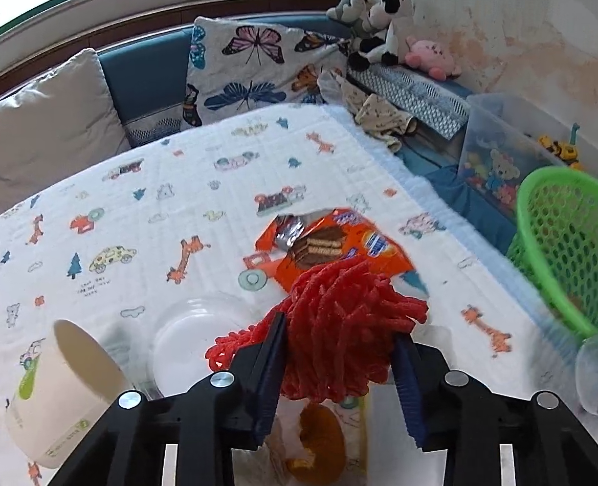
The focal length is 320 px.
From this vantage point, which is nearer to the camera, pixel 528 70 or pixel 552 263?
pixel 552 263

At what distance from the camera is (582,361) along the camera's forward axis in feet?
0.570

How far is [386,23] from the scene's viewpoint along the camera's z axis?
953 millimetres

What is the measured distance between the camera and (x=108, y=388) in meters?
0.142

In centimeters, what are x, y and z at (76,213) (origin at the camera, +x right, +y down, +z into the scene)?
(-25.9, -3.3, 29.8)

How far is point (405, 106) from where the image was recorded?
961 millimetres

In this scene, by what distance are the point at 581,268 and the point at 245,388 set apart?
1.737 feet

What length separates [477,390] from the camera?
0.066m

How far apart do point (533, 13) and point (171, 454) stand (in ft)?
4.014

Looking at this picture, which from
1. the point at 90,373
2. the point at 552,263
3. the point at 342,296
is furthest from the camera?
the point at 552,263

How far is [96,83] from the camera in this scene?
2.431 feet

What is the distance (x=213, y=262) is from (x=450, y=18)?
1204mm

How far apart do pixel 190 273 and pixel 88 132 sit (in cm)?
83.2

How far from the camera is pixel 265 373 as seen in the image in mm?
86

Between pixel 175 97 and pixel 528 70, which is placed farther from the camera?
pixel 175 97

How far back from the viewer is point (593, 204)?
296 millimetres

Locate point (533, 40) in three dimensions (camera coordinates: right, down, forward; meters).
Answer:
(0.703, -0.642, 0.619)

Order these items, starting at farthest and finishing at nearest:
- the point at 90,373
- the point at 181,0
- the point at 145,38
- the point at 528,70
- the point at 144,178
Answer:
the point at 181,0 > the point at 145,38 > the point at 528,70 > the point at 144,178 > the point at 90,373

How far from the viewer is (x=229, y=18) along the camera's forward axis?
1.021m

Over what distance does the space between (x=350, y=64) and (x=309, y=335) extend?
122.9 cm

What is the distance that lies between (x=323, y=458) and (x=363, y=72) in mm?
1245

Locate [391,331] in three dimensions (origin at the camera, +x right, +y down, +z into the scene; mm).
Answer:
(31, 30, 100)

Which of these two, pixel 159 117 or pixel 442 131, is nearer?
pixel 442 131
